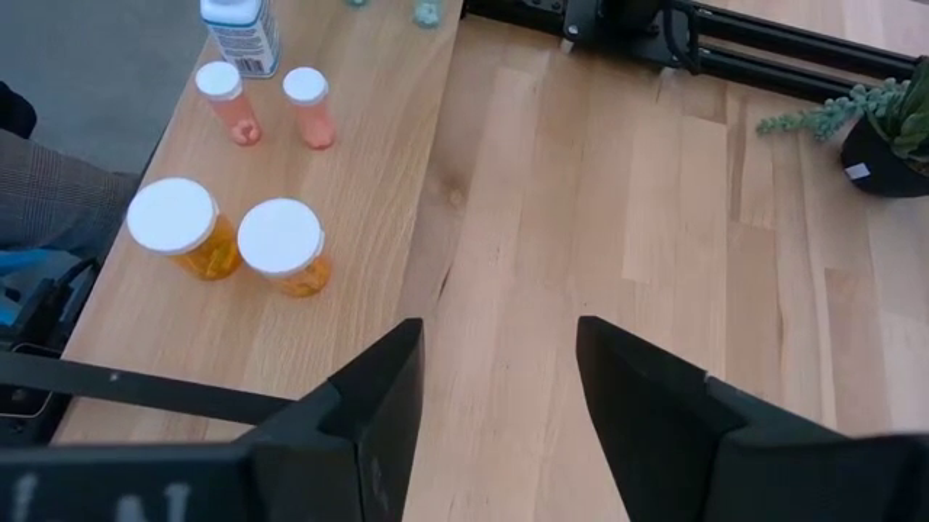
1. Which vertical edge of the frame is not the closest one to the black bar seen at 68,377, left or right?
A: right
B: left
A
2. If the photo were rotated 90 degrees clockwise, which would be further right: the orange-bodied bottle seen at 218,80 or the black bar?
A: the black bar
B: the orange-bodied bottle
B
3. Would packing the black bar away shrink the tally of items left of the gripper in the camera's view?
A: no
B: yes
B
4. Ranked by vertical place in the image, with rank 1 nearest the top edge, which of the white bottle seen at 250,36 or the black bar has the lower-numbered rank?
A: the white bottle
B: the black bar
A
